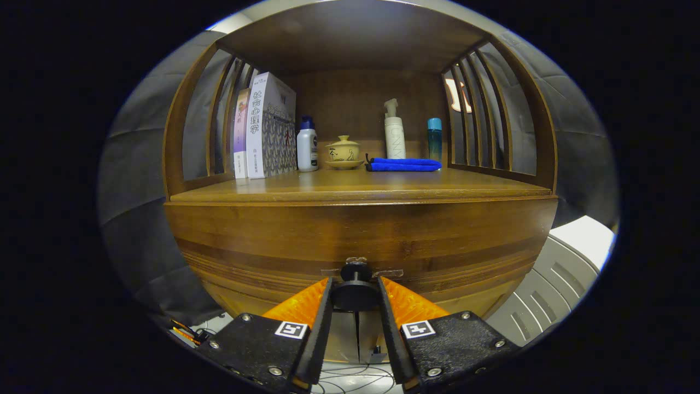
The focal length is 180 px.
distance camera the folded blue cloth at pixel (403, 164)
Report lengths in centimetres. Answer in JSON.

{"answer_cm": 31.1}

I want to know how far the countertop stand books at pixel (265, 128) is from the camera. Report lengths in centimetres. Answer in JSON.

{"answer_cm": 26.5}

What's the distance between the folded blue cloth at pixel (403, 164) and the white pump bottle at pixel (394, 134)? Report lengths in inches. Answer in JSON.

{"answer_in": 4.4}

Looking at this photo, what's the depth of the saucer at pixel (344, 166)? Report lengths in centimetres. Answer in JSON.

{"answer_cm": 35.7}

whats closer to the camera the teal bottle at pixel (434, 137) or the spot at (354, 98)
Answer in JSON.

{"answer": "teal bottle at pixel (434, 137)"}

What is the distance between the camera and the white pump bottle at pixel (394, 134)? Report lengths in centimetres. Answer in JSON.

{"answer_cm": 36.8}

